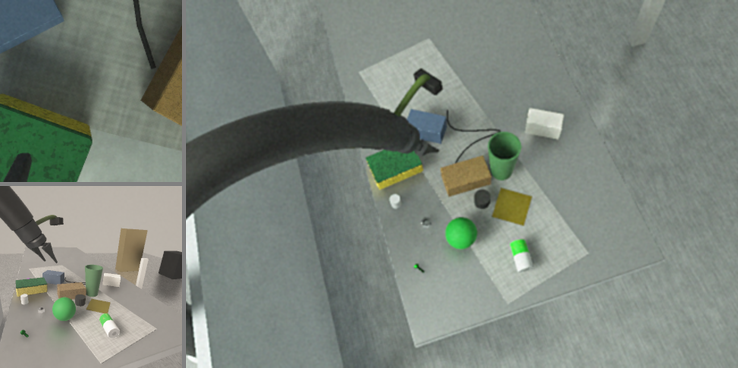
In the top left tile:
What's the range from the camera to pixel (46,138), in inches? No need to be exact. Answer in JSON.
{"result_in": 9}
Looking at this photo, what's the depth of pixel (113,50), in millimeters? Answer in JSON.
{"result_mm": 251}
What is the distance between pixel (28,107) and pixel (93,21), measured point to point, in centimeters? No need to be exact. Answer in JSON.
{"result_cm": 8}
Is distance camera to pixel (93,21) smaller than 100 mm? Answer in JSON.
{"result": false}
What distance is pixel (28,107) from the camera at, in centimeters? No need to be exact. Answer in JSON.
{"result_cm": 24}
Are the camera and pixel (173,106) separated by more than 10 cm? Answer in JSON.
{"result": true}
